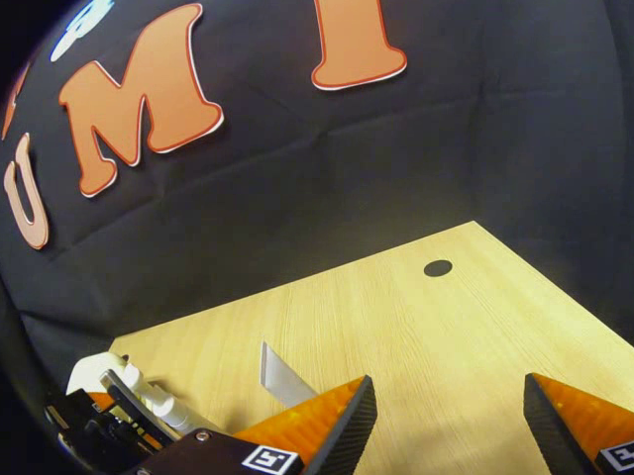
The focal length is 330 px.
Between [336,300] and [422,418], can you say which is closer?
[422,418]

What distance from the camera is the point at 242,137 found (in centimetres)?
53.9

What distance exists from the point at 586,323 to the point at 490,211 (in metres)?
0.44

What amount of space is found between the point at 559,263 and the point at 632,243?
205mm

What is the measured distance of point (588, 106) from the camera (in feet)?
1.31

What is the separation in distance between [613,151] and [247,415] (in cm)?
85.4

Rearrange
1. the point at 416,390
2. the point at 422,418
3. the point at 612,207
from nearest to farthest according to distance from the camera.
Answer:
the point at 422,418
the point at 416,390
the point at 612,207

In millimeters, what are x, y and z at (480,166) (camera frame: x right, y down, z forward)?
(349, -183, 616)

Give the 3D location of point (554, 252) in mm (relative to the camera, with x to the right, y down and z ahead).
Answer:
(563, 43, 611)

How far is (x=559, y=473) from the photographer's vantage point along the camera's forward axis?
5.7cm

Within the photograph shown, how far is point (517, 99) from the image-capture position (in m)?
0.51

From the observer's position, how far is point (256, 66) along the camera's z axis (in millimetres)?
473

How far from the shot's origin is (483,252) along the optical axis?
547 mm

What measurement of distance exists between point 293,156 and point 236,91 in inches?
7.00

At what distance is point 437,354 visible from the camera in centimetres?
37.8

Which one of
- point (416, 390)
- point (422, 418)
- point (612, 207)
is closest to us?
point (422, 418)

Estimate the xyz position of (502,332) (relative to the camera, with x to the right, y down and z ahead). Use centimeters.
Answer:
(24.1, 15.0, 35.8)

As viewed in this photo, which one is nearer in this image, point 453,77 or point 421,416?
point 421,416

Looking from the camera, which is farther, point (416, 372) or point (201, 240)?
point (201, 240)

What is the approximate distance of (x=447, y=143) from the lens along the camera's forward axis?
0.58 metres

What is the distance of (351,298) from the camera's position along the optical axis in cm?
58.6

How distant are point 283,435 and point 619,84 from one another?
72.6 centimetres

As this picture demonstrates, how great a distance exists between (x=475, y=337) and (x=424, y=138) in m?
0.43
